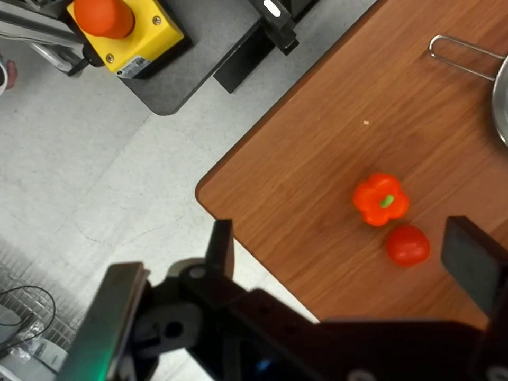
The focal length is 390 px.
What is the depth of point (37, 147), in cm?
116.8
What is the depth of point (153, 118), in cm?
113.4
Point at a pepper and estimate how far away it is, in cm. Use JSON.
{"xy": [380, 199], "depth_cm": 34.9}
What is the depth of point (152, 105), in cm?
41.7
